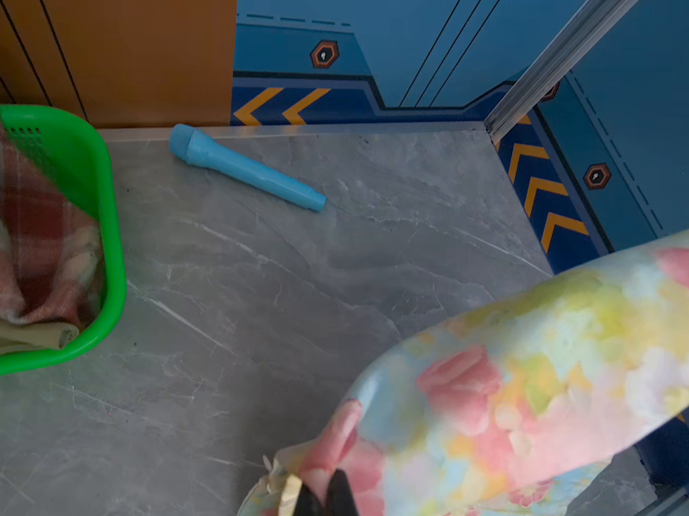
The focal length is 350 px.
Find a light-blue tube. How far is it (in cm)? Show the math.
Pixel: (244, 166)
Edge pixels: (171, 135), (318, 211)
Apparent size = sqrt((318 - 171)^2 + (211 - 135)^2) = 165 px
Actual size: about 22.6 cm
Depth = focal length * actual size / apparent size = 350 * 22.6 / 165 = 47.9 cm
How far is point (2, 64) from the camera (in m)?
0.406
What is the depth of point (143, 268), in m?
0.453
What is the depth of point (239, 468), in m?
0.411
